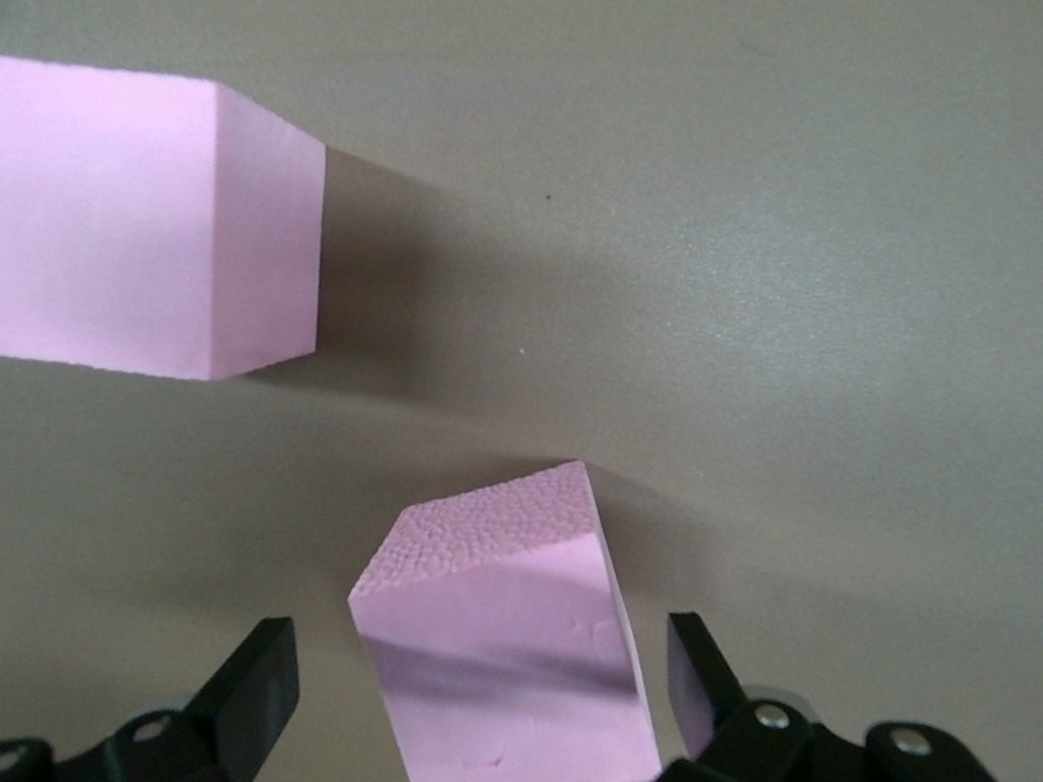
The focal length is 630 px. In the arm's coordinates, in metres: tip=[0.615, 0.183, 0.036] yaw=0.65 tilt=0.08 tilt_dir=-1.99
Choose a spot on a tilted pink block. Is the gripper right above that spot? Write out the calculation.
Tilted pink block: pixel (497, 654)
Spot straight below the gripper: (483, 623)
Error right in the image ≈ 0.006 m
Error up in the image ≈ 0.004 m
Image right, in the arm's axes = (cos(yaw), sin(yaw)) = (cos(0.65), sin(0.65)) = (0.796, 0.605)
Image up, in the arm's axes = (-sin(yaw), cos(yaw)) = (-0.605, 0.796)
Move = error right × image right + error up × image up = 0.006 × (0.796, 0.605) + 0.004 × (-0.605, 0.796) = (0.002, 0.007) m
New position = tip + move = (0.615, 0.183) + (0.002, 0.007) = (0.617, 0.190) m
Distance to move = √(0.002² + 0.007²) = 0.007 m
Lined up (within 0.02 m)? 0.007 < 0.02, so yes
